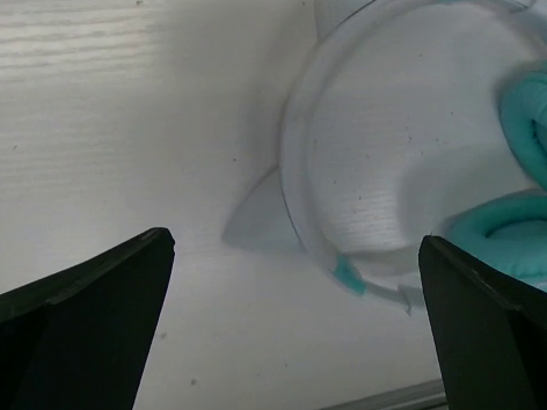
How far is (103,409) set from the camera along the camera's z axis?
0.358 ft

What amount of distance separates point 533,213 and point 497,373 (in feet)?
0.67

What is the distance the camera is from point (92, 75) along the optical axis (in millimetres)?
219

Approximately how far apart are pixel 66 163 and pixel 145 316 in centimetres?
12.7

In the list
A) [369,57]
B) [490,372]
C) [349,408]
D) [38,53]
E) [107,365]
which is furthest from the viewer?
[349,408]

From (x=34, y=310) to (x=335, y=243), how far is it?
0.20m

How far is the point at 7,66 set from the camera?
0.21 metres

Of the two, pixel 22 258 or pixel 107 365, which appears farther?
pixel 22 258

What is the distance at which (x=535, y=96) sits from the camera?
215mm

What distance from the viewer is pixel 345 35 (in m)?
0.23

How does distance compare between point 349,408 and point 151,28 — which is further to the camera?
point 349,408

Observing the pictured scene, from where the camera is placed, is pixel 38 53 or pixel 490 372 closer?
pixel 490 372

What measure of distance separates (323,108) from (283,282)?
0.344 feet

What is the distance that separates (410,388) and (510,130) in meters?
0.19

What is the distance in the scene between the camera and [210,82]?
229mm

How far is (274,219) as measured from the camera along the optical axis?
0.26 meters

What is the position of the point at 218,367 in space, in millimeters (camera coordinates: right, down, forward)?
(-33, 100, 286)

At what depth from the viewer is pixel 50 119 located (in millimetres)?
222

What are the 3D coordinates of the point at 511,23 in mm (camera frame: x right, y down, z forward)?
(136, -104, 245)

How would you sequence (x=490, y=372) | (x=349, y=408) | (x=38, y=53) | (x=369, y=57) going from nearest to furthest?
(x=490, y=372)
(x=38, y=53)
(x=369, y=57)
(x=349, y=408)

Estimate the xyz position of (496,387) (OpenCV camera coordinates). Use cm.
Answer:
(4.4, 3.6, 8.6)

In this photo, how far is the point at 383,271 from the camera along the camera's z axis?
11.21 inches

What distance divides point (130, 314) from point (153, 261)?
2.1 centimetres
